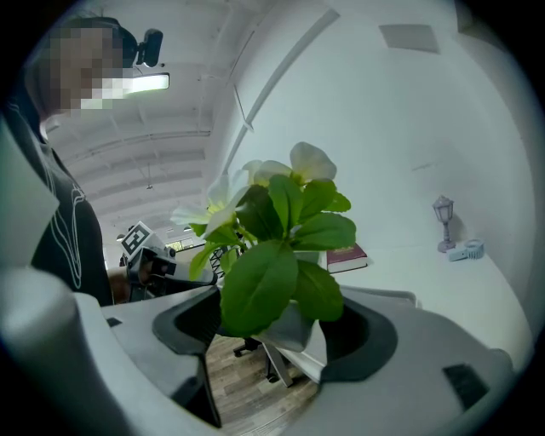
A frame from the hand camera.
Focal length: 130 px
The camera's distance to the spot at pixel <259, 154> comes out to 1.17 m.
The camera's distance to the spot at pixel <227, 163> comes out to 1.84 m.
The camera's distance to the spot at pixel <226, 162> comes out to 1.82 m.
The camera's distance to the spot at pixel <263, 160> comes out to 1.14 m.
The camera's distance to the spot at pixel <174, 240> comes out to 4.98 m.
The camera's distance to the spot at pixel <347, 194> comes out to 0.59 m.
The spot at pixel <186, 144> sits 2.57 m from the camera.
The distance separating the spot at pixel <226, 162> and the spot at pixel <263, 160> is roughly 0.98 m.
